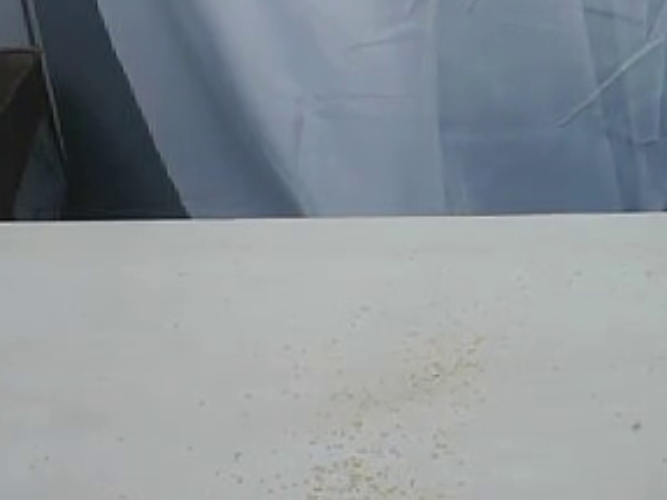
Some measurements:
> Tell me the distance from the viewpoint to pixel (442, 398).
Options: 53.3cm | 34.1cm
53.3cm
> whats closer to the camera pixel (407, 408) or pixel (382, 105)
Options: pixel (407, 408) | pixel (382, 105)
pixel (407, 408)
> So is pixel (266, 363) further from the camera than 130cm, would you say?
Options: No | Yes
No
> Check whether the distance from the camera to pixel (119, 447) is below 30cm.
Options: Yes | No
No
